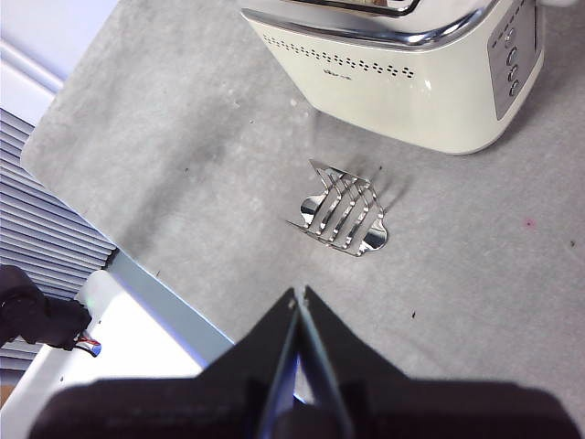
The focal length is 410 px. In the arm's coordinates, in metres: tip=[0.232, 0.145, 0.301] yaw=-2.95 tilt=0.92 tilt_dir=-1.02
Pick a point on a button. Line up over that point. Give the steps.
Button: at (513, 55)
Spot straight below the gripper: (436, 393)
Gap right in the image ≈ 0.106 m
Gap up in the image ≈ 0.233 m
Image right, in the arm's axes = (cos(yaw), sin(yaw)) = (cos(-2.95), sin(-2.95)) = (-0.982, -0.190)
Image up, in the arm's axes = (-sin(yaw), cos(yaw)) = (0.190, -0.982)
Move = gap right · image right + gap up · image up = 0.106 · (-0.982, -0.190) + 0.233 · (0.190, -0.982) = (-0.060, -0.249) m
Goal = tip + move = (0.232, 0.145) + (-0.060, -0.249) = (0.172, -0.104) m
Distance to move = √((-0.060)² + (-0.249)²) = 0.256 m
Already lined up (within 0.02 m)? 0.256 ≥ 0.02, so no
